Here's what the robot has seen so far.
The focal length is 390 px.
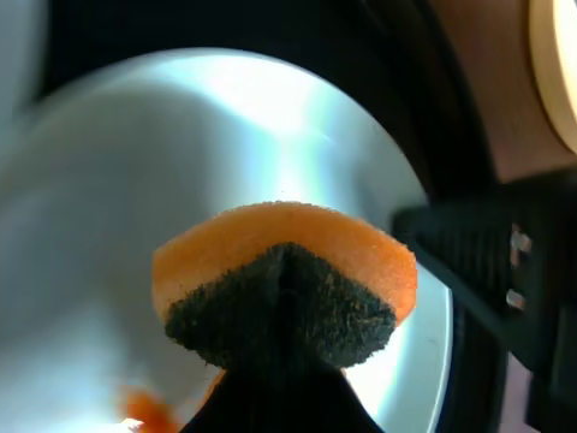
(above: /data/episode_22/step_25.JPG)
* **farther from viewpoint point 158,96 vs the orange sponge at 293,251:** point 158,96
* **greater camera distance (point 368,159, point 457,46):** point 457,46
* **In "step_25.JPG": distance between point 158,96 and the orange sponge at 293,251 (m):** 0.082
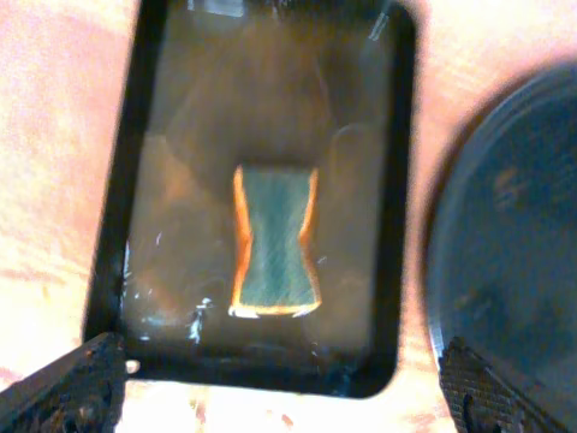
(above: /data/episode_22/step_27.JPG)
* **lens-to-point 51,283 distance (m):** 0.257
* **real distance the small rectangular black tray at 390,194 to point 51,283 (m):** 0.239
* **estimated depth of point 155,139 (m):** 0.273
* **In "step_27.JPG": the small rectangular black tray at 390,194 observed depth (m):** 0.280
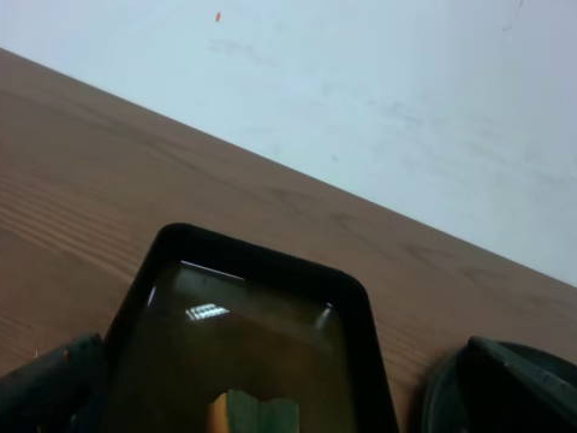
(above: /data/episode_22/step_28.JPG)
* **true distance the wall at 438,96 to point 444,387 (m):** 0.374
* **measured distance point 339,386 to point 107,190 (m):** 0.290
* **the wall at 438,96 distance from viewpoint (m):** 0.530
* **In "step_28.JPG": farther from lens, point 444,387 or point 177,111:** point 177,111
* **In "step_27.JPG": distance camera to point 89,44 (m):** 0.278
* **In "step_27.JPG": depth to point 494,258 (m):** 0.288
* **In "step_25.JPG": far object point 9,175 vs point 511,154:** point 511,154
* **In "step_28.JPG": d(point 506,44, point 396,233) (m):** 0.278
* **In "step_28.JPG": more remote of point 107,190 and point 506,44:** point 506,44
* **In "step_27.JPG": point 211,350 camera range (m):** 0.261
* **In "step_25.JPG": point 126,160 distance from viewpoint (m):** 0.122
